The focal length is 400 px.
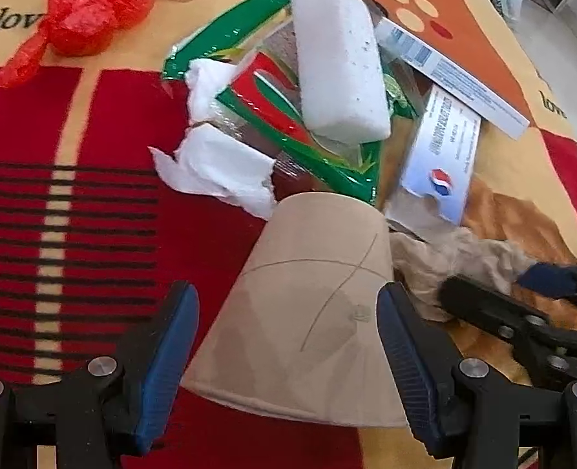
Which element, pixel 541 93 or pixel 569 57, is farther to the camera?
pixel 569 57

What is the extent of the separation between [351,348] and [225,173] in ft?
0.296

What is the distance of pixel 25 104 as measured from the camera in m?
0.181

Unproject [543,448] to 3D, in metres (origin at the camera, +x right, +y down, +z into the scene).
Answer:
(0.056, 0.049, 0.066)

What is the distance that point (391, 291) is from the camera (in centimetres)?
11.1

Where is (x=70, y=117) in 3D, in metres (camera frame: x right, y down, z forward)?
(-0.119, -0.062, 0.187)

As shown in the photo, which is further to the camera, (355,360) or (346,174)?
(346,174)

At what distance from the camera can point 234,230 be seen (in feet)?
0.626

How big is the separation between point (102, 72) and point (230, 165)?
11.6cm

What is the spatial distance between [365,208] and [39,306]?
0.143 metres

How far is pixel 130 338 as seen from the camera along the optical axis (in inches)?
3.47

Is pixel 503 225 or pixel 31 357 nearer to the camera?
pixel 31 357

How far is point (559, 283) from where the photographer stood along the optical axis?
0.134 m

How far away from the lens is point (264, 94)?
0.177 m

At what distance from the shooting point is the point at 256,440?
152mm

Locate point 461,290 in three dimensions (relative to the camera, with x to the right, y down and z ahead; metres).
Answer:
(0.077, 0.026, 0.165)

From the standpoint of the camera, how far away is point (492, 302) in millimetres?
153

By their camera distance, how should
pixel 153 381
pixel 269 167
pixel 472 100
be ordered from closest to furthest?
pixel 153 381, pixel 269 167, pixel 472 100

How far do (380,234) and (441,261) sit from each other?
0.160 ft

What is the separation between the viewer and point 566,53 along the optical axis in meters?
1.935

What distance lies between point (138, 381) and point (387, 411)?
8.5 cm

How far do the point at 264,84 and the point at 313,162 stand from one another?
44 mm

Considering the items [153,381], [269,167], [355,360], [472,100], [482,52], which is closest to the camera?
[153,381]
